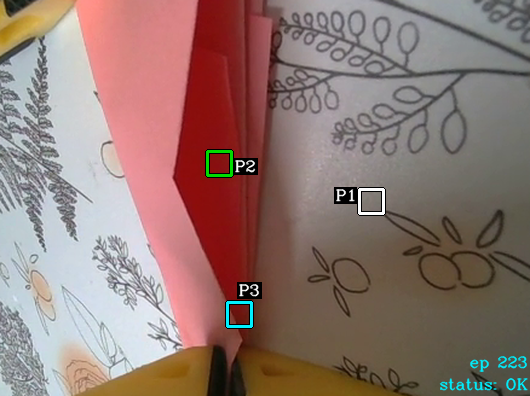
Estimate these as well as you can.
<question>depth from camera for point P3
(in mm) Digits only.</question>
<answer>83</answer>
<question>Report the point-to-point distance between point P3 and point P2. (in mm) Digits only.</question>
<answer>28</answer>
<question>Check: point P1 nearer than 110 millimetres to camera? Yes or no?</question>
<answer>Yes</answer>
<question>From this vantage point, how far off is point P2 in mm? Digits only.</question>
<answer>73</answer>
